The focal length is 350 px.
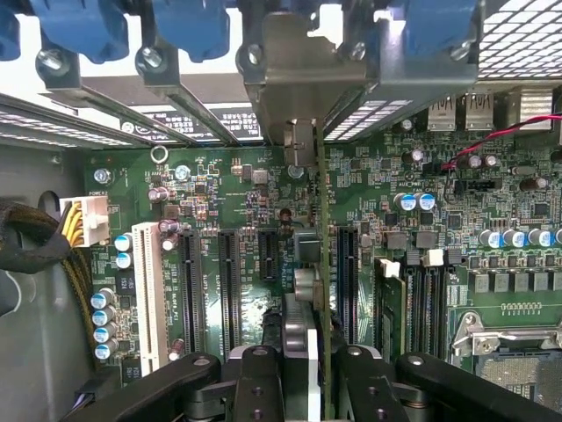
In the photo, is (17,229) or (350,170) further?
(350,170)

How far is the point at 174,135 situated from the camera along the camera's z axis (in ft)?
0.493

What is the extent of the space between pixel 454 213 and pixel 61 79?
0.178 metres

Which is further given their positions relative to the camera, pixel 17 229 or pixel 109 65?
pixel 17 229

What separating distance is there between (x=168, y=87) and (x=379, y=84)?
0.145ft

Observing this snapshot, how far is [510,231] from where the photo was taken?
17.8 cm

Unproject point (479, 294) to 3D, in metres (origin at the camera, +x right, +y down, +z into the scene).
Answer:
(0.108, 0.043, 0.185)

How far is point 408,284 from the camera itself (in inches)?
7.14

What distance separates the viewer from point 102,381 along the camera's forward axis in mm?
174

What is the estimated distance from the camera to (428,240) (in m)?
0.177

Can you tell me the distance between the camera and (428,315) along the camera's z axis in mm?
184

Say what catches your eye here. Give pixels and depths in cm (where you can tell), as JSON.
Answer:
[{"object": "gpu", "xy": [322, 263]}, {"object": "blue latches", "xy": [190, 26], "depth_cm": 5.9}, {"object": "green motherboard", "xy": [236, 193], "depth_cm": 17.9}]

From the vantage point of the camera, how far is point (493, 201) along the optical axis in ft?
0.591

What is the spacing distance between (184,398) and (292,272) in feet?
0.327

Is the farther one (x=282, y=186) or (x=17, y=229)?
(x=282, y=186)

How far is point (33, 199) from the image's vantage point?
0.498ft

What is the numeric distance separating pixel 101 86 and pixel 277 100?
0.041 metres

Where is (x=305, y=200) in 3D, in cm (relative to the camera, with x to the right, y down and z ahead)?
(1.3, -0.8, 18.0)
